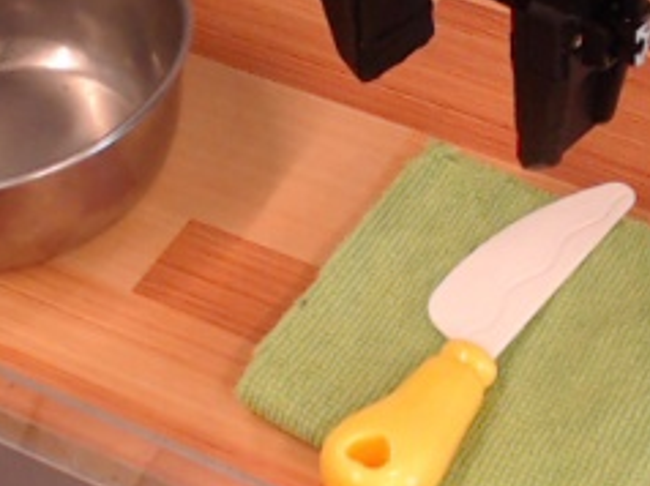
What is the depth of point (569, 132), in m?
0.36
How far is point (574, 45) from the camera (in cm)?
34.3
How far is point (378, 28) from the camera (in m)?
0.40
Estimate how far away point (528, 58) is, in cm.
35.3
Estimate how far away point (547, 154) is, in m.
0.37
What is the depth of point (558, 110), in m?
0.36
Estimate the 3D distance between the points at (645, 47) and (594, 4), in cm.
1.5
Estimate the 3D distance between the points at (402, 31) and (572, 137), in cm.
5.7
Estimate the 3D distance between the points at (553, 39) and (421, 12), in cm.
7.5
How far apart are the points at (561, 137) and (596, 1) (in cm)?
3.6
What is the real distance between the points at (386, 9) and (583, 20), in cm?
7.3
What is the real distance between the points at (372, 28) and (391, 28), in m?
0.007
